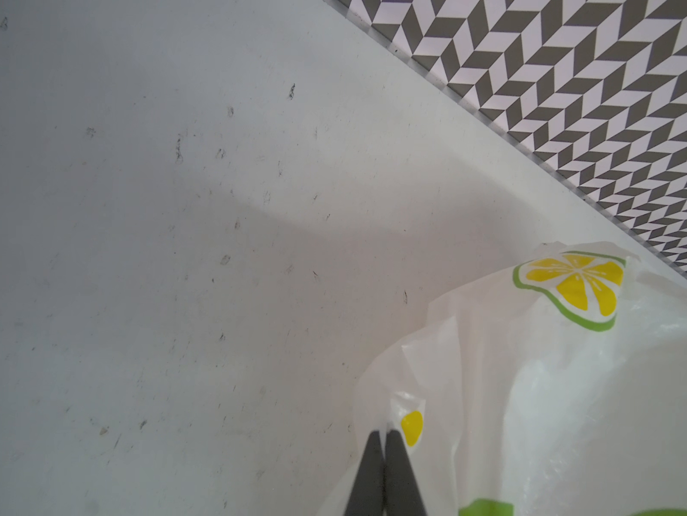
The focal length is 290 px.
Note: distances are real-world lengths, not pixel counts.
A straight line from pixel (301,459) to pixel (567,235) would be 39.6 centimeters long.
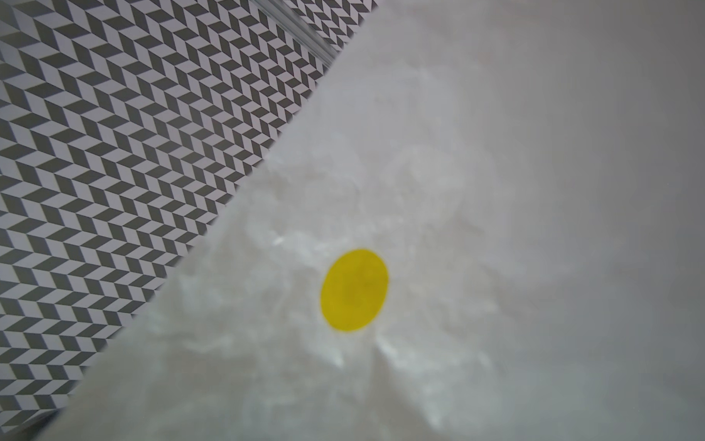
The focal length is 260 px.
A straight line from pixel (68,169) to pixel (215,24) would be 36.6 centimeters long.
